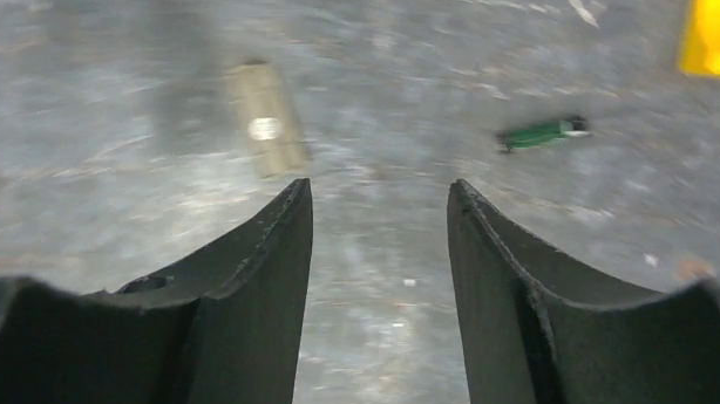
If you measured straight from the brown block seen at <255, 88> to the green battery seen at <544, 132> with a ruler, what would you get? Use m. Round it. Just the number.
0.14
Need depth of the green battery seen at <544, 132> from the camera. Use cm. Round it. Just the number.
25
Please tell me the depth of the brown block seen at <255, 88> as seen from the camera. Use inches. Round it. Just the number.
10
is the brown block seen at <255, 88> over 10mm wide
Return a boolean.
true
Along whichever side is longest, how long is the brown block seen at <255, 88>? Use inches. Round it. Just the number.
2
